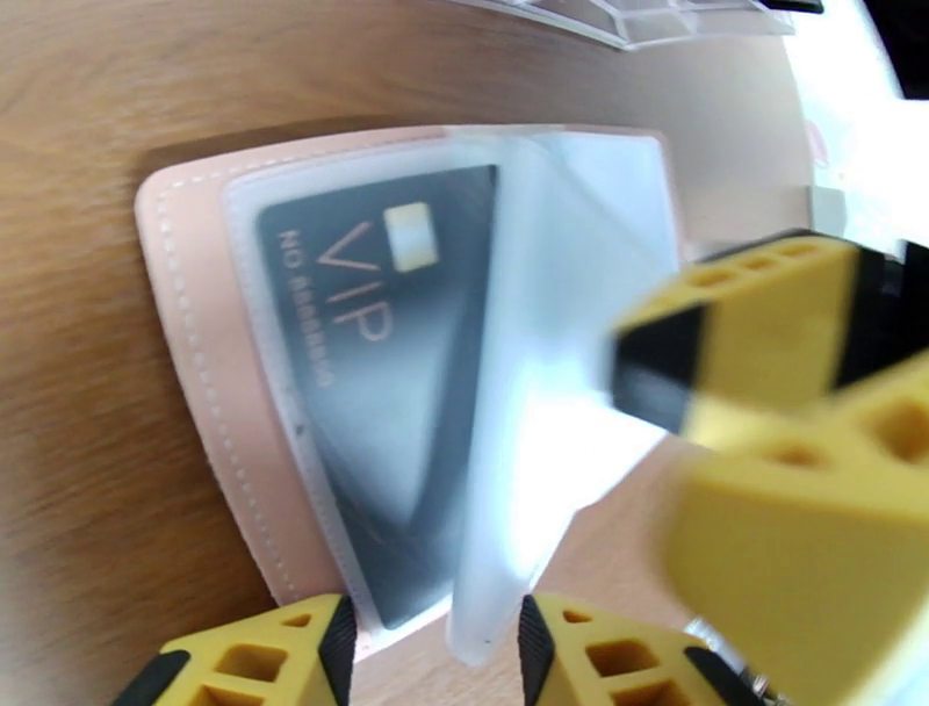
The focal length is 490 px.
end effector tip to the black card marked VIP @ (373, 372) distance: 2.0 in.
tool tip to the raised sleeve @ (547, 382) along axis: 1.6 in.
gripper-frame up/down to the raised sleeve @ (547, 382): 1.1 in up.
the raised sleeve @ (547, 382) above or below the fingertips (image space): Above.
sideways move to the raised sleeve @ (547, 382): 0.9 in right.
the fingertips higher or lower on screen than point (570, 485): Lower.
